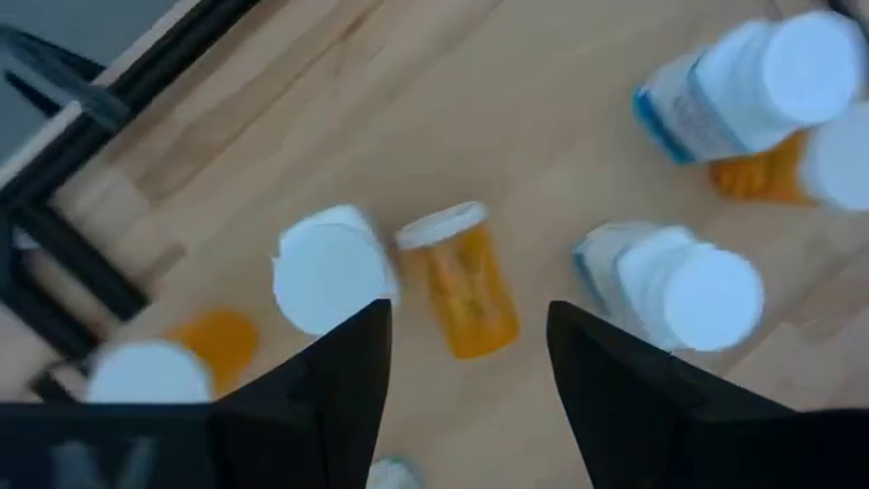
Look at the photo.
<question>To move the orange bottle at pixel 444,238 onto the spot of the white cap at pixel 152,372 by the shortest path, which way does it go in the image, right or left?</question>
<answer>Left</answer>
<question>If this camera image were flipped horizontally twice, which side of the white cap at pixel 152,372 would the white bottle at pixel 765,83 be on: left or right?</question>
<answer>Right</answer>
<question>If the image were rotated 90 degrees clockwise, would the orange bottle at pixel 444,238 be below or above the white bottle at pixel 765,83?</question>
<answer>Above</answer>
